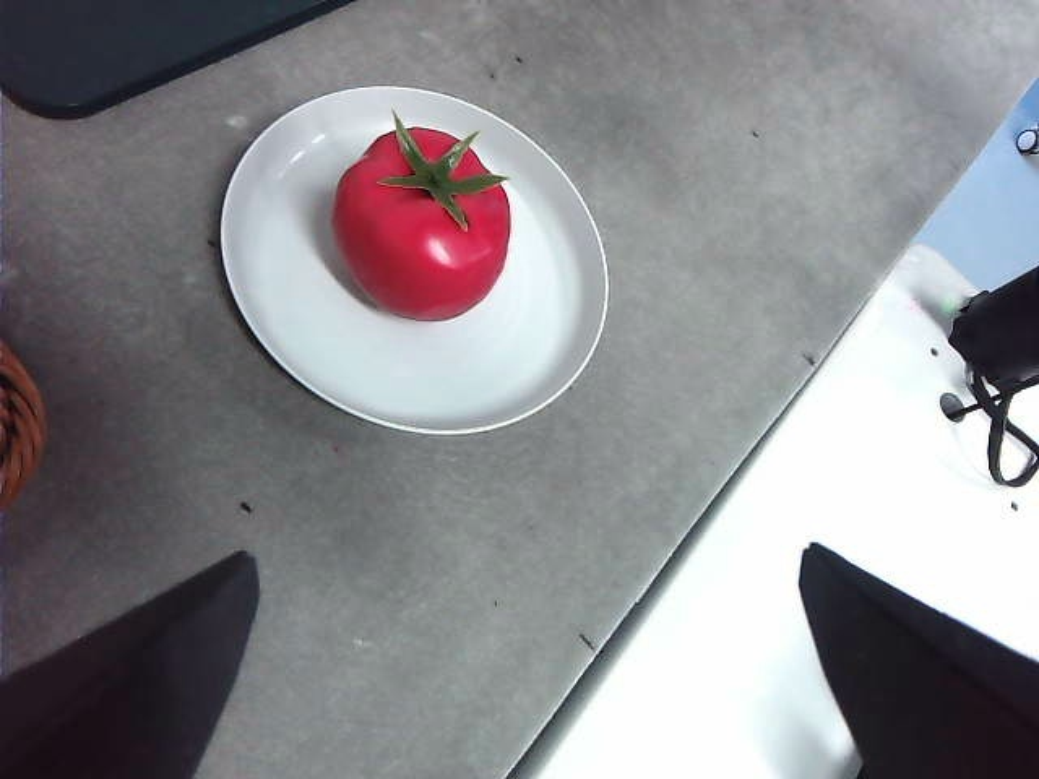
Comparing the plate at (474, 372) and the tomato at (419, 215), the physically smaller object is the tomato.
Pushing the plate at (474, 372) to the wicker basket at (23, 422) moves it, in depth from the camera, closer
Left/right direction to push the wicker basket at (23, 422) to the tomato at (419, 215): right.
Left/right direction to push the plate at (474, 372) to the wicker basket at (23, 422): left.
